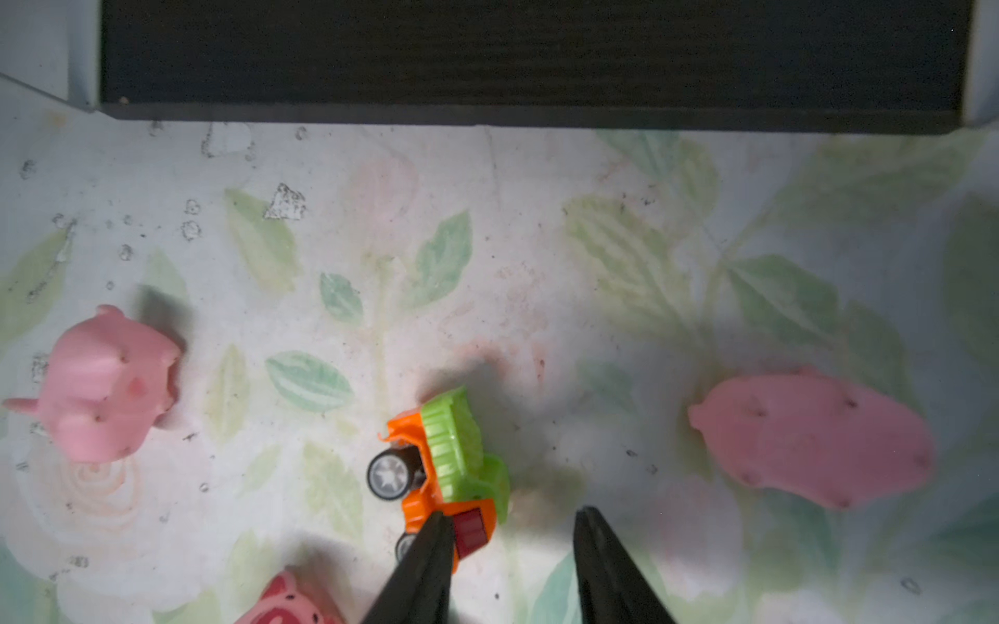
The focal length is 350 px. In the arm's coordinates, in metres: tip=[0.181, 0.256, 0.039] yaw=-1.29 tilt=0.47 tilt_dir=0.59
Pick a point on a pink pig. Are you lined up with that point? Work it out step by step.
Pink pig: pixel (105, 397)
Spot straight below the gripper: (514, 487)
Error right in the picture ≈ -0.135 m
Error up in the picture ≈ 0.025 m
Picture right, in the arm's axes = (cos(yaw), sin(yaw)) = (cos(-1.29), sin(-1.29)) = (0.277, -0.961)
Picture up, in the arm's axes = (-sin(yaw), cos(yaw)) = (0.961, 0.277)
Move = error right · picture right + error up · picture up = -0.135 · (0.277, -0.961) + 0.025 · (0.961, 0.277) = (-0.013, 0.137) m
Goal = tip + move = (0.181, 0.256) + (-0.013, 0.137) = (0.168, 0.393) m
Distance to move = √((-0.013)² + 0.137²) = 0.138 m
Lined up (within 0.02 m)? 0.138 ≥ 0.02, so no
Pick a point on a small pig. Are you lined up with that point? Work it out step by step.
Small pig: pixel (286, 601)
Spot straight below the gripper: (514, 487)
Error right in the picture ≈ -0.079 m
Error up in the picture ≈ -0.041 m
Picture right, in the arm's axes = (cos(yaw), sin(yaw)) = (cos(-1.29), sin(-1.29)) = (0.277, -0.961)
Picture up, in the arm's axes = (-sin(yaw), cos(yaw)) = (0.961, 0.277)
Move = error right · picture right + error up · picture up = -0.079 · (0.277, -0.961) + (-0.041) · (0.961, 0.277) = (-0.061, 0.065) m
Goal = tip + move = (0.181, 0.256) + (-0.061, 0.065) = (0.120, 0.321) m
Distance to move = √((-0.061)² + 0.065²) = 0.089 m
Lined up (within 0.02 m)? 0.089 ≥ 0.02, so no
